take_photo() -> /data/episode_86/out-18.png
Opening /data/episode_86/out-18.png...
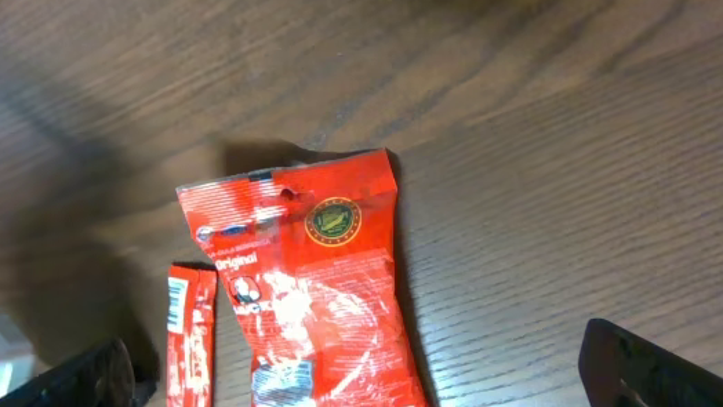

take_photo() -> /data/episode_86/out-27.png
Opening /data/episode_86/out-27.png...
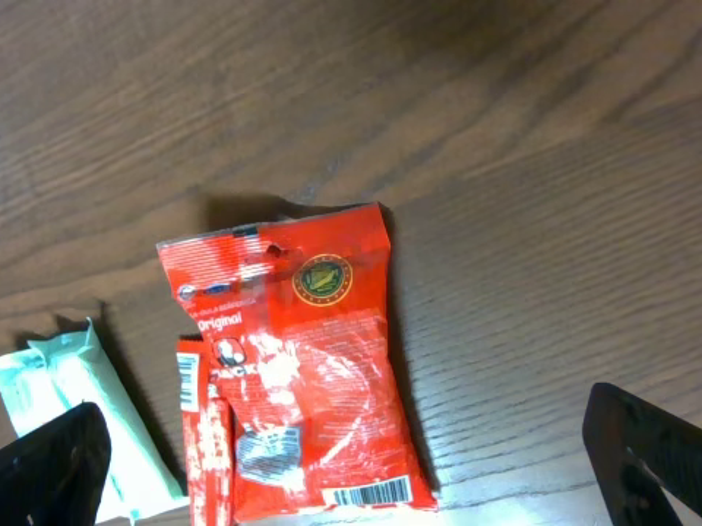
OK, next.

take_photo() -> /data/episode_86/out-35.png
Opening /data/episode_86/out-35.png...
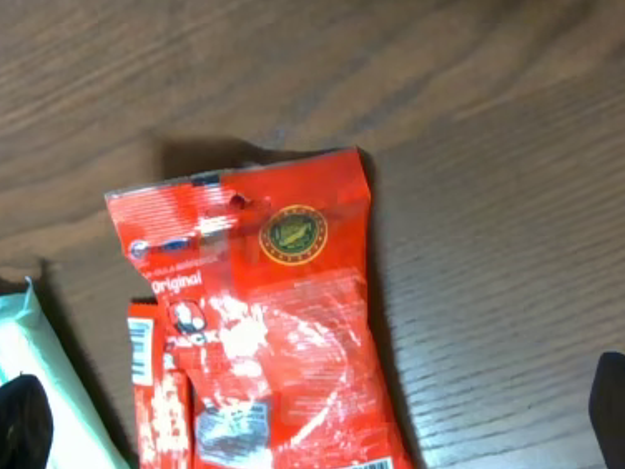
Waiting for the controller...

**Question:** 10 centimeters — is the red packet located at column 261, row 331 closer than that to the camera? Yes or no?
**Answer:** no

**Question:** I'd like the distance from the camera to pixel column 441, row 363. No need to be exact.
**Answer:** 25 centimeters

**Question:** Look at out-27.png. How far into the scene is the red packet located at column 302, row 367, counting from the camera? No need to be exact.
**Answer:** 23 centimeters

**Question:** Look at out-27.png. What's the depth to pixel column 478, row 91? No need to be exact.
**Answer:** 23 centimeters

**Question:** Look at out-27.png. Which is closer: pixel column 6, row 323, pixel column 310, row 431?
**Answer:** pixel column 310, row 431

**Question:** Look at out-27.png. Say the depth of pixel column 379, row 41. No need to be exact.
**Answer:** 24 centimeters

